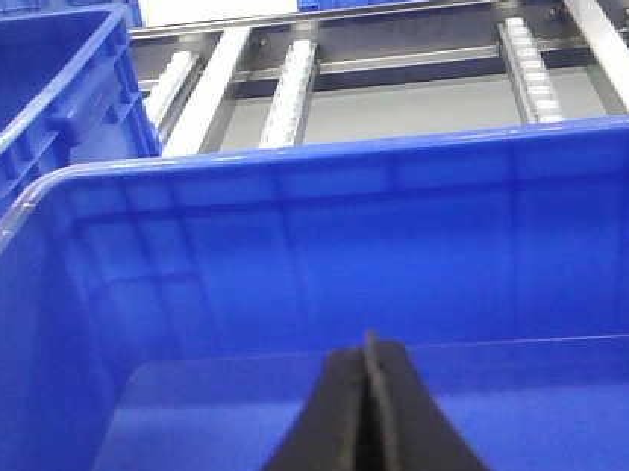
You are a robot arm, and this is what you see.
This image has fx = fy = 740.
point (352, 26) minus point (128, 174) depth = 24.0 inches
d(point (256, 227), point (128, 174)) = 3.3 inches
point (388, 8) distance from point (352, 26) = 2.3 inches
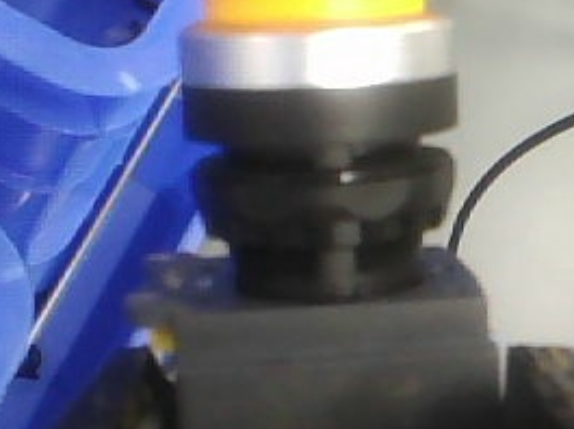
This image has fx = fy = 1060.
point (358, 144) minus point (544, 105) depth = -59.6 inches
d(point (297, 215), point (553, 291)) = 52.2 inches
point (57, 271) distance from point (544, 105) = 51.6 inches
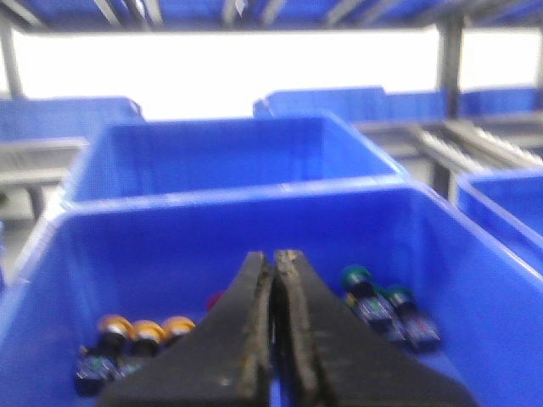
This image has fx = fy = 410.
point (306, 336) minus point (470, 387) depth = -13.9 inches
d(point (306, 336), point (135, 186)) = 29.0 inches
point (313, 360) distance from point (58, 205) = 17.9 inches
